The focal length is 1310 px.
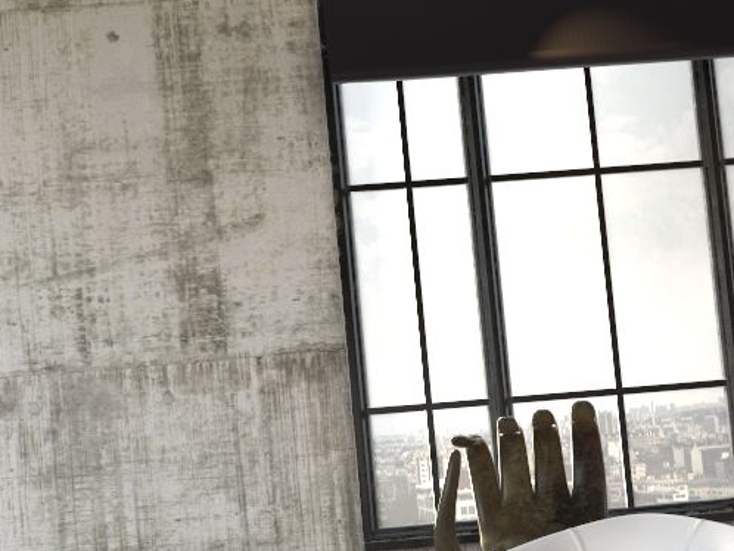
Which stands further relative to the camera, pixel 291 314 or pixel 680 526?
pixel 291 314

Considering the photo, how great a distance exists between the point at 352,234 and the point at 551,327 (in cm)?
102

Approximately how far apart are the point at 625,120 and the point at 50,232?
2723 millimetres

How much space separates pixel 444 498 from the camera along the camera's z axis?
17.1 ft

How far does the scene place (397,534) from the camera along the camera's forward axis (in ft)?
19.2

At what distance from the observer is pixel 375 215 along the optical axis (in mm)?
6127

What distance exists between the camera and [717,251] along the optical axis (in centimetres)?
626

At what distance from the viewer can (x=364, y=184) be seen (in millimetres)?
6142

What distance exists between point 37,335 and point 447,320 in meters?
1.86

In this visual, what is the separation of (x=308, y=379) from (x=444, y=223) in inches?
38.7

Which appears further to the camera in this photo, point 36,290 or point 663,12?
point 663,12

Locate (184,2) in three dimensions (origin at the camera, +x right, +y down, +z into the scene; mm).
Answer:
(-835, -1241, 6100)

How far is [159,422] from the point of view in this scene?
574 cm

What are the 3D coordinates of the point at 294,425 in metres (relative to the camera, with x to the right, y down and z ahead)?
(-0.33, 0.67, 5.81)

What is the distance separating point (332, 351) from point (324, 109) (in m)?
1.11

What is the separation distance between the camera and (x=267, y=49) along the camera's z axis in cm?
610

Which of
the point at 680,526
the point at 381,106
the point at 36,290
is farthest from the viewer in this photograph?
the point at 381,106

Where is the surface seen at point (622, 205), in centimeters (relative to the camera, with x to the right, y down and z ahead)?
(119, -32, 627)

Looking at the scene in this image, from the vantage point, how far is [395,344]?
237 inches

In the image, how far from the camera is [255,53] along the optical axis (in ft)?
20.0

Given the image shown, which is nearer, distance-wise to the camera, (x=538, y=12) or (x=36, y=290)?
(x=36, y=290)

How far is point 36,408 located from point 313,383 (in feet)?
4.07

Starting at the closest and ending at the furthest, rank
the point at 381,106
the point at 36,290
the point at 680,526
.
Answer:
1. the point at 680,526
2. the point at 36,290
3. the point at 381,106
